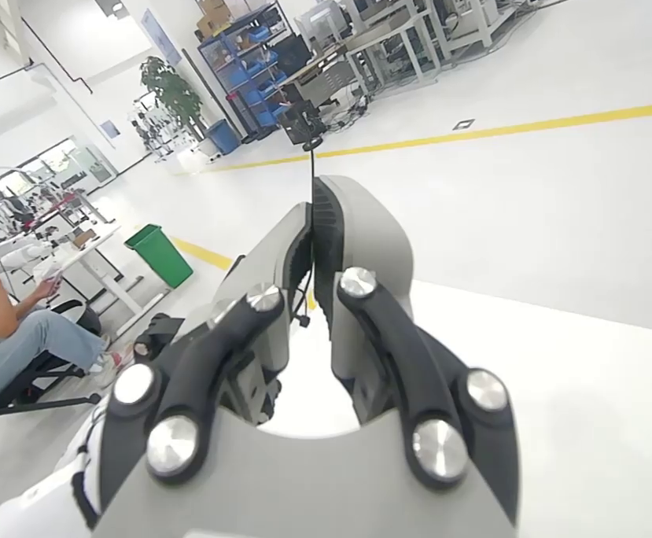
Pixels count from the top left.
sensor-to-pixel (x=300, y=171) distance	329 centimeters
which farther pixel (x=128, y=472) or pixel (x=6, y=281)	pixel (x=6, y=281)
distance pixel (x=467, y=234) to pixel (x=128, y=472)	173 centimeters
